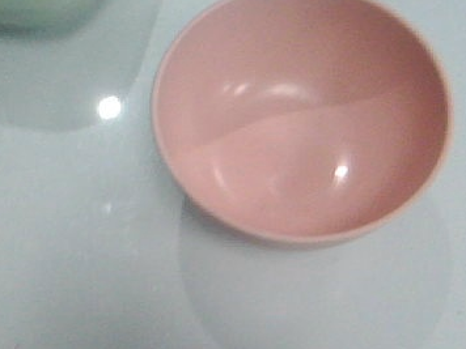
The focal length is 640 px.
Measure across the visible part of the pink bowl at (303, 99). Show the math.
Actual size ≈ 13.9 cm
Opposite edges: (152, 113), (449, 113)
Apparent size = 449 − 152 = 297 px
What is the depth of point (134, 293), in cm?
32.4
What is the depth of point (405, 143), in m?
0.313
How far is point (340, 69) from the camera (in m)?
0.330
